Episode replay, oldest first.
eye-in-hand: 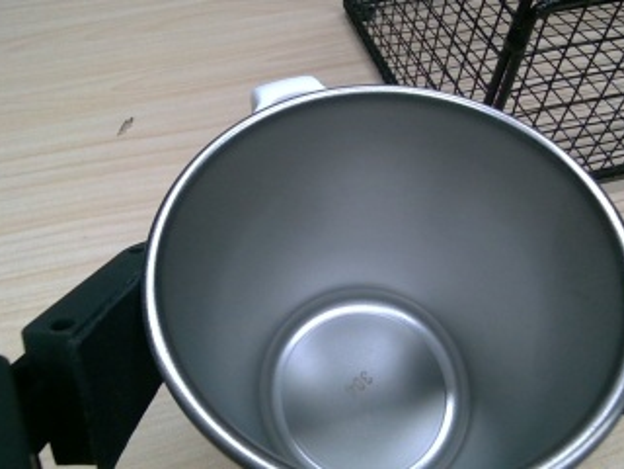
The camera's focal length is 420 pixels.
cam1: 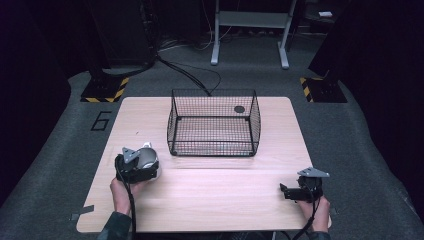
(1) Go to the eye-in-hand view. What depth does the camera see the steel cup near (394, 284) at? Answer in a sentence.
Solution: The depth is 11.9cm.
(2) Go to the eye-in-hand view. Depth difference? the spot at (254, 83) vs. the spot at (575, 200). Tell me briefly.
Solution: 19.2cm behind.
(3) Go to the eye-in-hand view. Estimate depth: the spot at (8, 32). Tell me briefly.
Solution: Somewhere near 32.1cm.
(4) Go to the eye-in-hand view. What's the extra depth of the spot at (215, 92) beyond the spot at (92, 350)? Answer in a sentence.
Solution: My estimate is 20.3cm.
